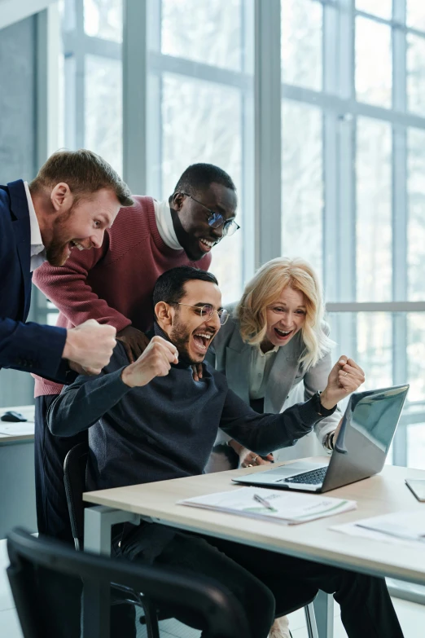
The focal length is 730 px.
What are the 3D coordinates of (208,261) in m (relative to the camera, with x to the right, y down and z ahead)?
(-0.01, -0.22, 2.77)

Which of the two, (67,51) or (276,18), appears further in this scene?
(67,51)

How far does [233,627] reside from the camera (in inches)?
31.3

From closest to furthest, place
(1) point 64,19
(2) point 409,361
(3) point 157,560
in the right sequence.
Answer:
1. (3) point 157,560
2. (2) point 409,361
3. (1) point 64,19

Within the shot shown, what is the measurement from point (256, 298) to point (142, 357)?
897 mm

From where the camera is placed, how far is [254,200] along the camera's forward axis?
3738mm

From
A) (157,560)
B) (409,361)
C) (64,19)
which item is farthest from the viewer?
(64,19)

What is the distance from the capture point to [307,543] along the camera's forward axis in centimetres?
131

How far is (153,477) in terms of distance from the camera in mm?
1971

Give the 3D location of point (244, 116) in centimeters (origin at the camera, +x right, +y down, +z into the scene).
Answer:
(17, -106, 386)

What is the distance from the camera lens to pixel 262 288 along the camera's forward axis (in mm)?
2568

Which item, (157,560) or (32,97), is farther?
(32,97)

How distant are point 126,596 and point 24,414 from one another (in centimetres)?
281

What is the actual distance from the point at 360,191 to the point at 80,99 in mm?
2054

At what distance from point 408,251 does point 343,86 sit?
905mm

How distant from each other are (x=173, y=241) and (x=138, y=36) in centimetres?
177

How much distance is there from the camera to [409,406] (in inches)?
143

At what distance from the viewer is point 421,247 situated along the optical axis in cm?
370

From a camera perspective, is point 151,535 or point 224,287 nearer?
point 151,535

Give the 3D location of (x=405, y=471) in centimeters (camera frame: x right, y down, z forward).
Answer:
(56, 44, 212)

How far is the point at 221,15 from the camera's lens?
394 cm

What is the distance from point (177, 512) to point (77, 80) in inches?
149

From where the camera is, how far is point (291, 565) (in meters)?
1.89
